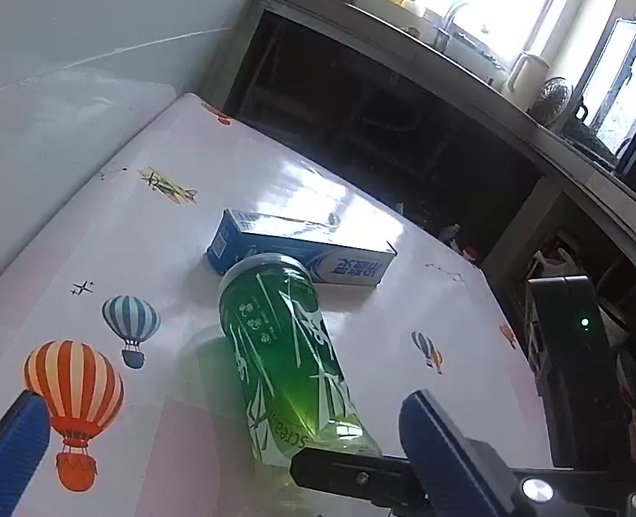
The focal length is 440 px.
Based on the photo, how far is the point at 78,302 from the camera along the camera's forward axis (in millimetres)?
240

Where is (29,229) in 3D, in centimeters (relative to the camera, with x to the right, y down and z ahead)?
(-22.7, -2.5, 29.5)

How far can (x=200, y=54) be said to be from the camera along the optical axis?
28.48 inches

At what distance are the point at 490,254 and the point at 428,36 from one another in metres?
0.805

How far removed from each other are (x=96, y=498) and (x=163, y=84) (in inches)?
21.39

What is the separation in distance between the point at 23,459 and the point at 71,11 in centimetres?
27.6

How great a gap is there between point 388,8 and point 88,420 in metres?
1.626

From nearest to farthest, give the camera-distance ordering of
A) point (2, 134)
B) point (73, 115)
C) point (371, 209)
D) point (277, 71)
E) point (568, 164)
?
point (2, 134)
point (73, 115)
point (371, 209)
point (568, 164)
point (277, 71)

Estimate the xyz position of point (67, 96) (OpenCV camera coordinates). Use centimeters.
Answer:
(-18.3, -12.7, 27.8)

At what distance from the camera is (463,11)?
4.834 ft

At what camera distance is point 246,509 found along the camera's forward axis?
0.637 feet

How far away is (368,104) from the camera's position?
4.692 ft

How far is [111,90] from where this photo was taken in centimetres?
36.6

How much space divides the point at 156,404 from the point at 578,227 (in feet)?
4.045

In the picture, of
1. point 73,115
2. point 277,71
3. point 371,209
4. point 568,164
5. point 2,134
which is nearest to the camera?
point 2,134

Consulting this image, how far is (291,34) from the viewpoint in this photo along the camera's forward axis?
1348mm

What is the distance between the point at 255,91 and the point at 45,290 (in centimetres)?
138.9

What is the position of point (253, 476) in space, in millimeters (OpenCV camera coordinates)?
(-30, 116, 212)

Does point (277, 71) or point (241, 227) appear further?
point (277, 71)

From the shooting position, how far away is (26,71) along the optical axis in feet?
0.671

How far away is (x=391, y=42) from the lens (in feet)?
3.586

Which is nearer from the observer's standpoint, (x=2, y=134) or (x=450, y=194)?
(x=2, y=134)

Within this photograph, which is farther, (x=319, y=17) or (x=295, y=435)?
(x=319, y=17)
